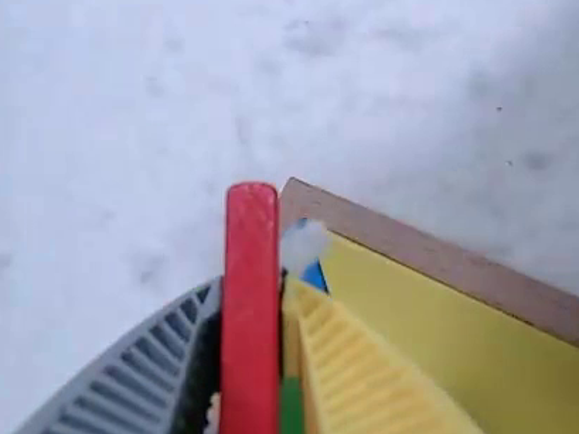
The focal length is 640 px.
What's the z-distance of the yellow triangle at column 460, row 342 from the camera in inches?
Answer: The photo places the yellow triangle at column 460, row 342 at a depth of 6 inches.
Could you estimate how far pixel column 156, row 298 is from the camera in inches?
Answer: From where the picture was taken, pixel column 156, row 298 is about 9 inches away.
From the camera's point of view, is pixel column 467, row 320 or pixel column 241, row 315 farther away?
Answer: Between pixel column 467, row 320 and pixel column 241, row 315, the one that lies farther from the camera is pixel column 467, row 320.
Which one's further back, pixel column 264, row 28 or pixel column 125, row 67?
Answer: Checking pixel column 264, row 28 against pixel column 125, row 67, the farther from the camera turns out to be pixel column 125, row 67.
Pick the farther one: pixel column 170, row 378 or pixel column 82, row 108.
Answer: Checking pixel column 170, row 378 against pixel column 82, row 108, the farther from the camera turns out to be pixel column 82, row 108.
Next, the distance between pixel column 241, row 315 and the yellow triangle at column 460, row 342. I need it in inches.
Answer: The vector from pixel column 241, row 315 to the yellow triangle at column 460, row 342 has a length of 3 inches.
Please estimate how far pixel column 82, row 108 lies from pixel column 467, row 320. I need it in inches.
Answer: The straight-line distance between pixel column 82, row 108 and pixel column 467, row 320 is 7 inches.
